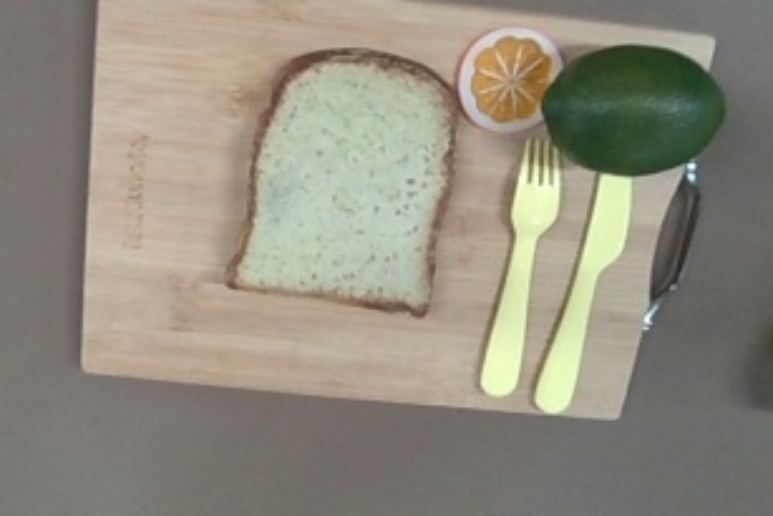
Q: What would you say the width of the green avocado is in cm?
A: 8.5
